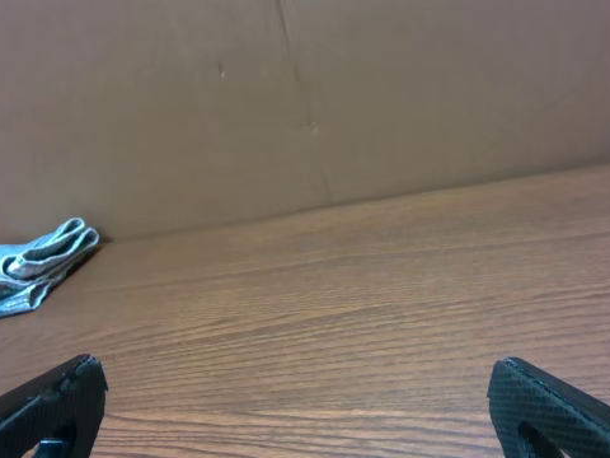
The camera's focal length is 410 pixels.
farther from viewpoint pixel (x=575, y=228) vs pixel (x=512, y=350) = pixel (x=575, y=228)
pixel (x=123, y=204) distance from lens = 71.2 cm
closer to viewer pixel (x=22, y=171) vs pixel (x=27, y=412) = pixel (x=27, y=412)
